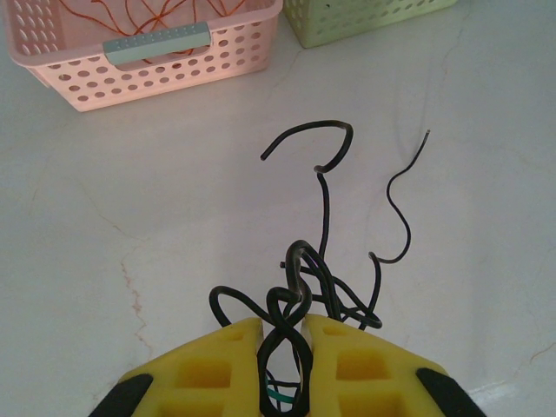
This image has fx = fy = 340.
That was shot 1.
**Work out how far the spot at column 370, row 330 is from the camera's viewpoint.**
0.287 m.

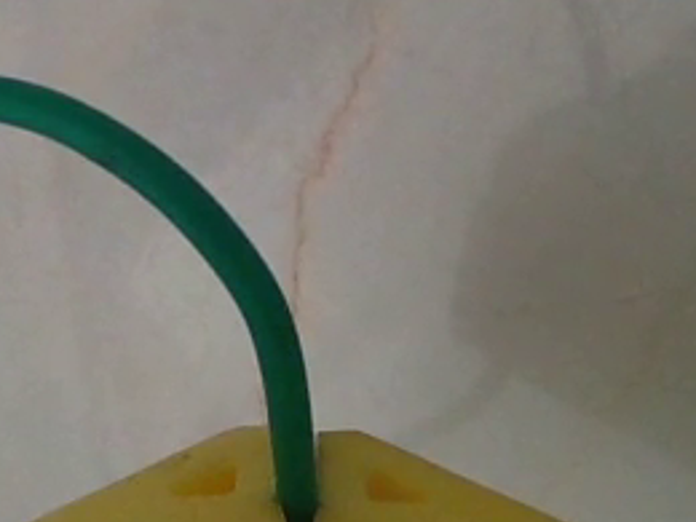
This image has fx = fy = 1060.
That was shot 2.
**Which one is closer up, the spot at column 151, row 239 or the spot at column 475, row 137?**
The spot at column 475, row 137.

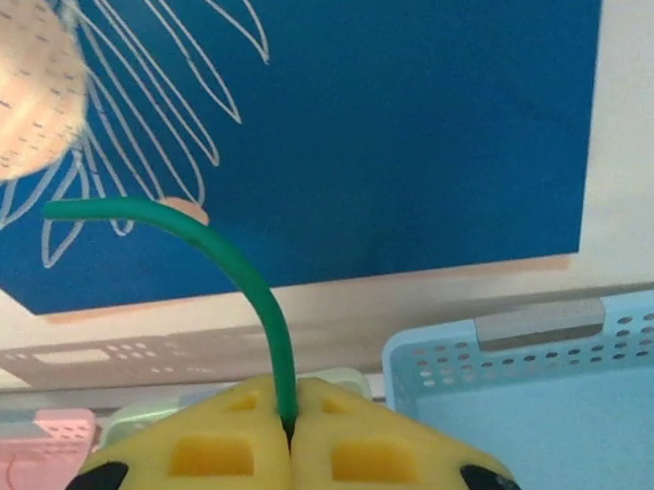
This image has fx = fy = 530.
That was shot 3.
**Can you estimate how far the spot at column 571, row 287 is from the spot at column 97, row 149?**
0.306 m.

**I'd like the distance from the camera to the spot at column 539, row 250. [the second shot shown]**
0.101 m.

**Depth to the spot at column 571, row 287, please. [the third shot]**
0.357 m.

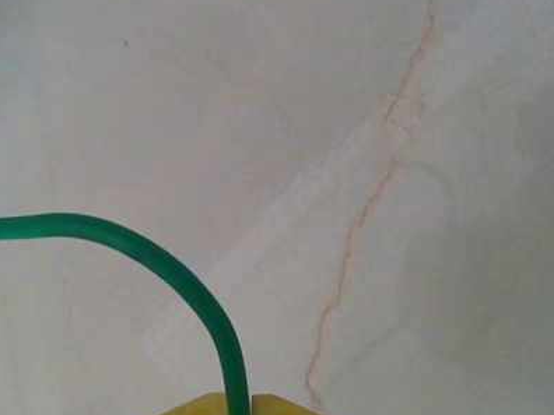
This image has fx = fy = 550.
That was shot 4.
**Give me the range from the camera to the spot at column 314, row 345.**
0.147 m.

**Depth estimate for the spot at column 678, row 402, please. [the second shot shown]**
0.100 m.

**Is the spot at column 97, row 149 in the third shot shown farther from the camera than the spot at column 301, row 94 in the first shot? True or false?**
False.

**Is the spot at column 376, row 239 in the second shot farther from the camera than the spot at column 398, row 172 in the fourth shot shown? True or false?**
False.

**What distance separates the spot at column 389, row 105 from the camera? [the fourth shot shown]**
0.132 m.

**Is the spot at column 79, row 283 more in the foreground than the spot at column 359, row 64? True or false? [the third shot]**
False.

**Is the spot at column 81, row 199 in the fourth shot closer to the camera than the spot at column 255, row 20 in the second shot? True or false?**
False.

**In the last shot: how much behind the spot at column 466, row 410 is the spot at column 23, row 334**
0.071 m.

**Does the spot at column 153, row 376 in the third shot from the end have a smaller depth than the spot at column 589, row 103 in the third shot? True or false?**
True.

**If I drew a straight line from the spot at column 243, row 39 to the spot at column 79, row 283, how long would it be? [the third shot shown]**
0.252 m.

